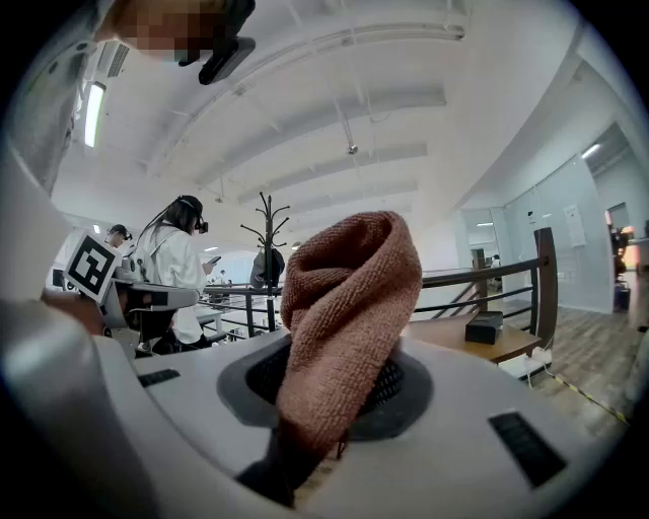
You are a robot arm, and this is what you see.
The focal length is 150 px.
[INFO] the cloth at (x=350, y=304) depth: 7 centimetres.
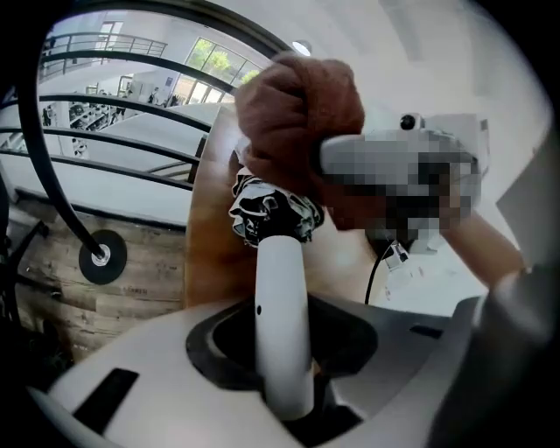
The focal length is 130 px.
[INFO] the point at (x=189, y=122) depth: 38 centimetres.
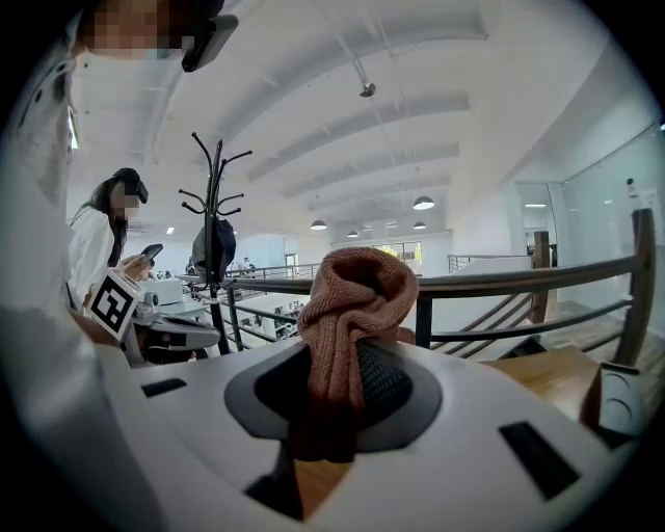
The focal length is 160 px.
[INFO] the coat rack at (x=213, y=244) depth: 59 centimetres.
